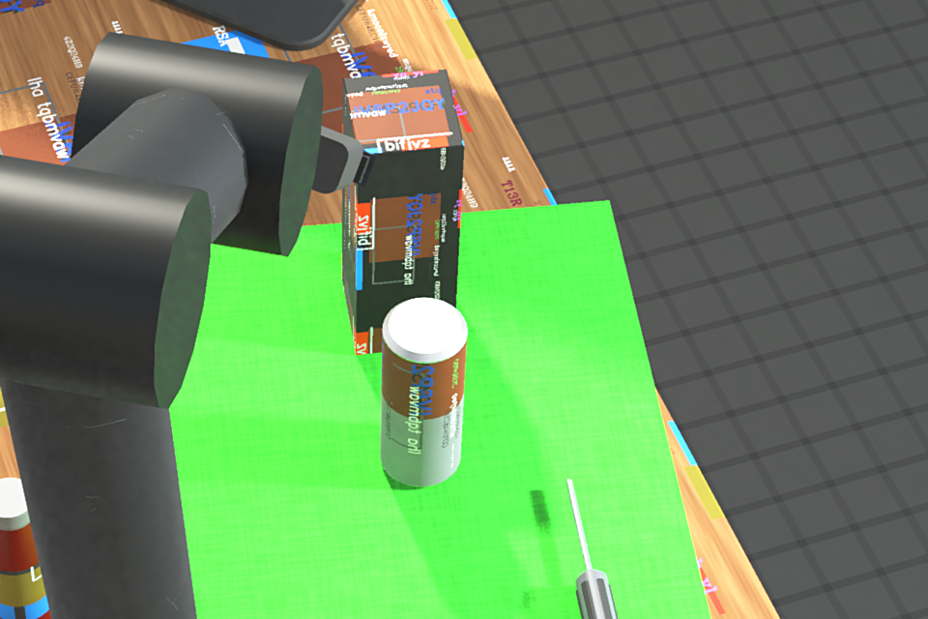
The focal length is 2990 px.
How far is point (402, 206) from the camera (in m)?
1.913
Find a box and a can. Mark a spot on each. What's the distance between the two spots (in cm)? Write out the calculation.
Box: pixel (400, 198), depth ≈ 190.7 cm
Can: pixel (422, 391), depth ≈ 186.7 cm
Offset in the image plane ≈ 12.3 cm
Depth offset = 190.7 - 186.7 = 4.0 cm
Distance = sqrt(offset in the image plane^2 + depth offset^2) = sqrt(12.3^2 + 4.0^2) = 12.9 cm
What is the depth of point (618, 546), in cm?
192.0
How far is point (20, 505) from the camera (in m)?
1.784
